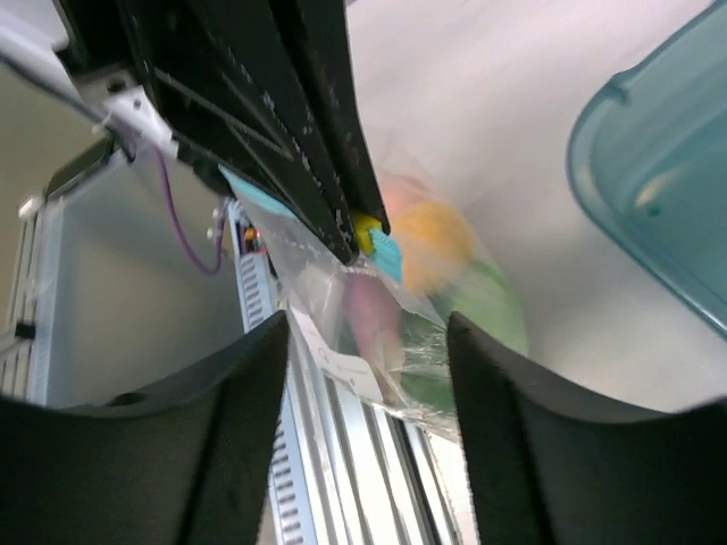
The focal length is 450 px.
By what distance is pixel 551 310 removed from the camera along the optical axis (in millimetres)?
346

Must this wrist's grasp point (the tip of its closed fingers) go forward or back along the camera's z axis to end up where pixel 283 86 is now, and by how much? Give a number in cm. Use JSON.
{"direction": "back", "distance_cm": 2.4}

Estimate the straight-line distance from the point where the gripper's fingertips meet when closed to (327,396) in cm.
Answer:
28.3

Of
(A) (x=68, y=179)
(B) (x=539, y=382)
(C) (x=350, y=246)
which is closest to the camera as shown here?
(B) (x=539, y=382)

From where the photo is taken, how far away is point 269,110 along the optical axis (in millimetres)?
125

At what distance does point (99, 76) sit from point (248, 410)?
0.122m

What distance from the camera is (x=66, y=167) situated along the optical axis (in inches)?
30.03

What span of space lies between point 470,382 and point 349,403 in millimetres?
301

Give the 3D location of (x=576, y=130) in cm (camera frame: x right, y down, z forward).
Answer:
(14.4, -10.1, 30.5)

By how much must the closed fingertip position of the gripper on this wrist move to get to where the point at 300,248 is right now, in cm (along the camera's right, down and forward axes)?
(-2.5, -2.7, 2.4)

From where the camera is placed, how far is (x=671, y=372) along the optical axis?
294 mm

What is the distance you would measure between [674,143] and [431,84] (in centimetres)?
24.8

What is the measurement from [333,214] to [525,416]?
0.090m

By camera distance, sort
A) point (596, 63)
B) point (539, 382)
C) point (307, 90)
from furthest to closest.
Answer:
point (596, 63), point (307, 90), point (539, 382)

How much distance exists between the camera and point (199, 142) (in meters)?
0.154

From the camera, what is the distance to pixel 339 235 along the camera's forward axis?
14.7cm

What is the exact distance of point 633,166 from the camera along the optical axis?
0.347 m

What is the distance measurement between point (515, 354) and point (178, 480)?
0.075m

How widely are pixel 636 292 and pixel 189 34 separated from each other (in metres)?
0.325

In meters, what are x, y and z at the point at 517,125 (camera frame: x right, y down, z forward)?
(0.141, -0.142, 0.419)

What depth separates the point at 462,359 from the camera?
12.5cm

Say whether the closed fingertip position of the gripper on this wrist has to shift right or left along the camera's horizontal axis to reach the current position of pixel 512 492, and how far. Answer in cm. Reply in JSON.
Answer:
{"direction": "right", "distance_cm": 2.8}

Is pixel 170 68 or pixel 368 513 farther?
pixel 368 513

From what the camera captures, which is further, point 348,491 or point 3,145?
point 3,145

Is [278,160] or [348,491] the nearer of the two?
[278,160]

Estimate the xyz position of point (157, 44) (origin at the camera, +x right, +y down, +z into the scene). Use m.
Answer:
(-0.064, -0.070, 0.134)

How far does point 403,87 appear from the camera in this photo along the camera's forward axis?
50.7 centimetres
